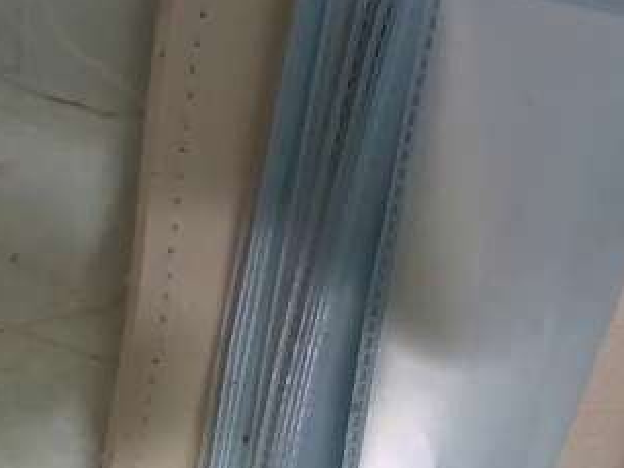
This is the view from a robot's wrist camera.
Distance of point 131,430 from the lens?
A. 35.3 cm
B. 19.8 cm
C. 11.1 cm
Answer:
C
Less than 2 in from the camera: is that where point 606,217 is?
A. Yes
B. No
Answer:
B
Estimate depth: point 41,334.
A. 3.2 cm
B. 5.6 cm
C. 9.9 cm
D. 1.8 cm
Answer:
C
